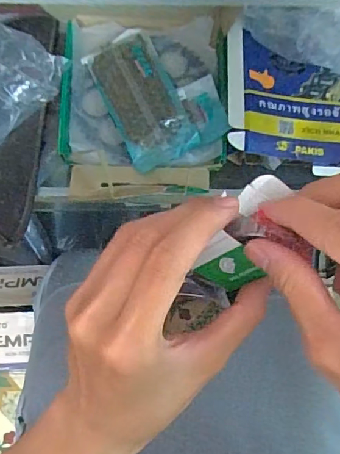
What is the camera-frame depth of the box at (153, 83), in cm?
62.5
